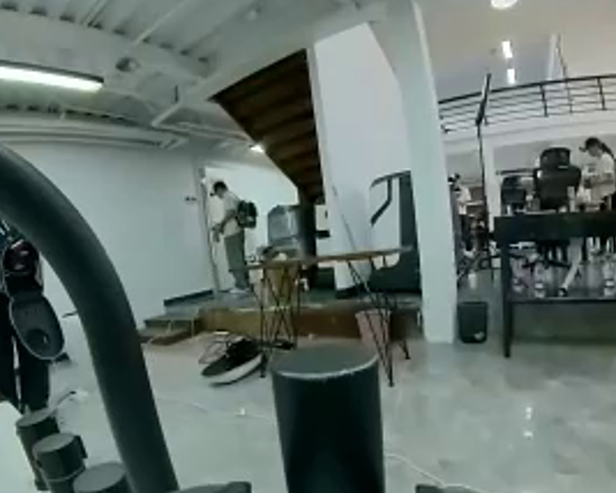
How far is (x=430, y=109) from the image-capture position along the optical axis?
7.922 ft

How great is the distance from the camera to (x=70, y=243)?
0.131m

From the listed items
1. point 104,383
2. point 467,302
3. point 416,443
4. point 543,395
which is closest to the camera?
point 104,383

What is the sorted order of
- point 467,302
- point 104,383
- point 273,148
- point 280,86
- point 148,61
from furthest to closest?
point 273,148 → point 280,86 → point 148,61 → point 467,302 → point 104,383

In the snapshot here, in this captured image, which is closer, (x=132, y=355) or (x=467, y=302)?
(x=132, y=355)

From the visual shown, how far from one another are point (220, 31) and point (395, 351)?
323.0 cm

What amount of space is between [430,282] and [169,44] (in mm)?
3220

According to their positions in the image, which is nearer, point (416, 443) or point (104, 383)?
point (104, 383)

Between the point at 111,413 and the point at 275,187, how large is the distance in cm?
668.1

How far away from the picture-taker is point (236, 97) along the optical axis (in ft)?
13.724

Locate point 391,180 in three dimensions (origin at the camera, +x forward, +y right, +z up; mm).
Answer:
(3048, 717, 588)

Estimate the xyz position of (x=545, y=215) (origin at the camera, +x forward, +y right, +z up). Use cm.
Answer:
(174.2, 132.0, 22.0)

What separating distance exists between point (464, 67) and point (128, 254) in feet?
24.554

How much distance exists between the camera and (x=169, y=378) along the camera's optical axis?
8.037ft

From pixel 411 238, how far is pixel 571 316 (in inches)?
54.62

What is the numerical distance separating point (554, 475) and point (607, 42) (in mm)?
8441

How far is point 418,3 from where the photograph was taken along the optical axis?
8.260 ft

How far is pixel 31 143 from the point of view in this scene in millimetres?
3547

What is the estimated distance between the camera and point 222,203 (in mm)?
5287

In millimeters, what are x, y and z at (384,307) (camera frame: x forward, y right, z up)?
(2574, 576, -454)

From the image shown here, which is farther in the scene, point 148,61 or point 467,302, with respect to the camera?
point 148,61

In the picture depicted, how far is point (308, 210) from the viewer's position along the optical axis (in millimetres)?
4309

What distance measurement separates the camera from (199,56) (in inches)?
138.36
